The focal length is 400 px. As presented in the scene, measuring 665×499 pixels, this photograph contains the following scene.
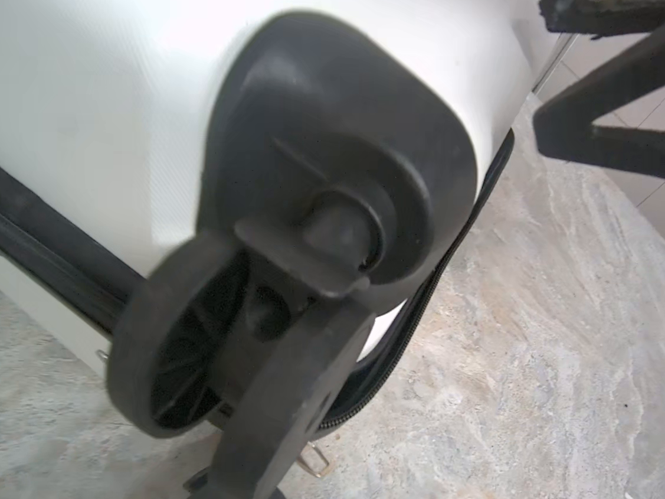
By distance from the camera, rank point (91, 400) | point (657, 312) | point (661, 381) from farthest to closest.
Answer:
1. point (657, 312)
2. point (661, 381)
3. point (91, 400)

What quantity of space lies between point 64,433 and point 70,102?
0.173 metres

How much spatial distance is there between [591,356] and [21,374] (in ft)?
1.489

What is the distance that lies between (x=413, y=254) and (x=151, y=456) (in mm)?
187

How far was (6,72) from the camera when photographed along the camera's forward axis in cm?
11.8

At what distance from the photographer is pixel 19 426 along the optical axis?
0.661 feet

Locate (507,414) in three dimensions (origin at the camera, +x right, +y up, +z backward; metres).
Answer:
(0.139, -0.123, -0.298)

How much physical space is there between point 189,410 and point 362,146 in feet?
0.250

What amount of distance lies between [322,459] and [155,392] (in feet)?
0.592

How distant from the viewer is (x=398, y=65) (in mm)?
114

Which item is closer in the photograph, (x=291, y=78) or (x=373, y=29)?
(x=291, y=78)

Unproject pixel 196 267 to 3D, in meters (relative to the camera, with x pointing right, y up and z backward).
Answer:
(-0.028, -0.004, -0.082)

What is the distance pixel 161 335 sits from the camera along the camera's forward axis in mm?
76

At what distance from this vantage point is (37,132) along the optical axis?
12.5cm

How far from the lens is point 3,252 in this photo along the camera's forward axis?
0.146 metres

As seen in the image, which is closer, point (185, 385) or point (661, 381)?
point (185, 385)

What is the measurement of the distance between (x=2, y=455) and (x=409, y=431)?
0.231m

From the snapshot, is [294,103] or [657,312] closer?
[294,103]

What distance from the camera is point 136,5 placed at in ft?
0.319

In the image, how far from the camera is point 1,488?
0.182 meters

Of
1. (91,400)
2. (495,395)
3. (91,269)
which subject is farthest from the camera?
(495,395)

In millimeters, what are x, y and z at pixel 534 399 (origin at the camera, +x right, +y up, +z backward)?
(170, -119, -317)

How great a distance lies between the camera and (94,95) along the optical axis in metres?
0.107
